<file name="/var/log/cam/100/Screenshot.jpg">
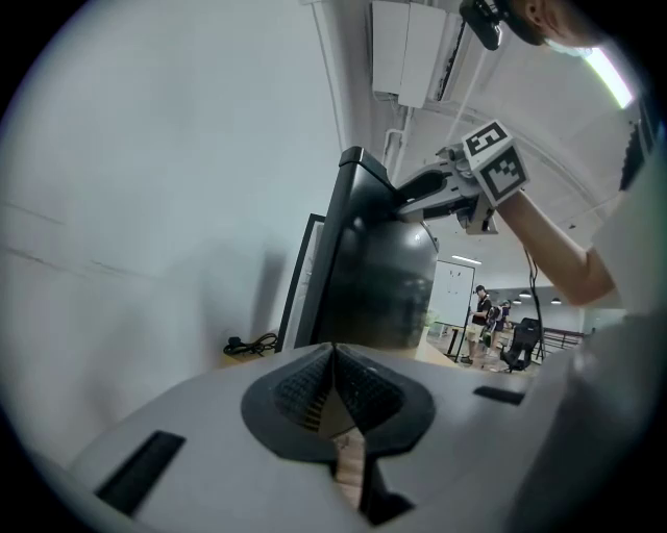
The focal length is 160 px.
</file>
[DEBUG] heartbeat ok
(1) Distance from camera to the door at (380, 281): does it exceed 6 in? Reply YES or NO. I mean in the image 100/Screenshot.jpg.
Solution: YES
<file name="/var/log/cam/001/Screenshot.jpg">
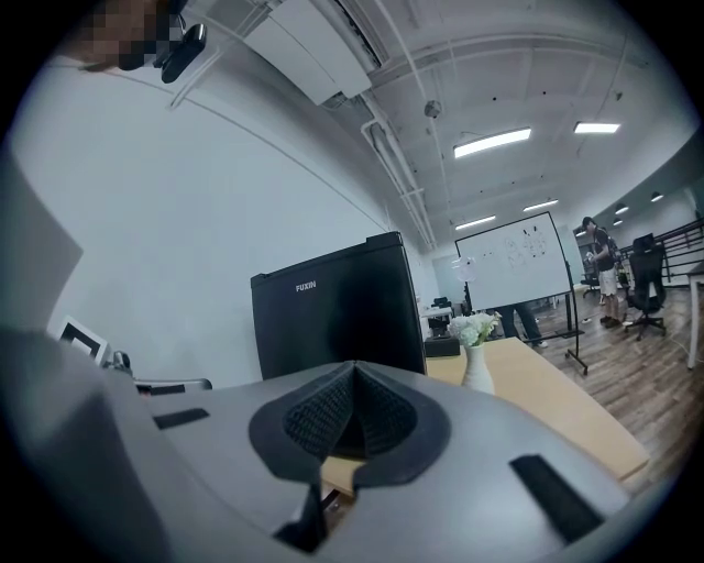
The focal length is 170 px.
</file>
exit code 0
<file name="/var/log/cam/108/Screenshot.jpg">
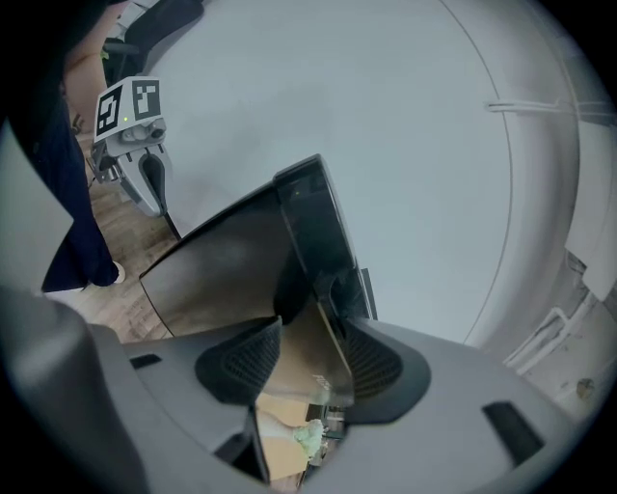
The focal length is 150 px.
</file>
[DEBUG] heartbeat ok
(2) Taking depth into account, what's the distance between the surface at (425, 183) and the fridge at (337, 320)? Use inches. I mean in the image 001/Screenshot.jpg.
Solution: 175.8 in
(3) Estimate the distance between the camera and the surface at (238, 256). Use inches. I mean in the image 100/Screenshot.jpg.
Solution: 17.1 in
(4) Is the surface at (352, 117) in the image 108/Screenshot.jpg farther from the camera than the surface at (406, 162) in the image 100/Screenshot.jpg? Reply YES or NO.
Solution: NO
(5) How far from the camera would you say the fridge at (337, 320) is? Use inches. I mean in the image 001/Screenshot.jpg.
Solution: 12.5 in
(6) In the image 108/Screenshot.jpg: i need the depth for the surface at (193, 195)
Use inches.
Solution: 28.1 in
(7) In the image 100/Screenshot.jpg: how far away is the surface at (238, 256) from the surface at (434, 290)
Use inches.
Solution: 98.4 in
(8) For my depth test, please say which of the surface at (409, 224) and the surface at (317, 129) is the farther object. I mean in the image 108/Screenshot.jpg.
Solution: the surface at (409, 224)
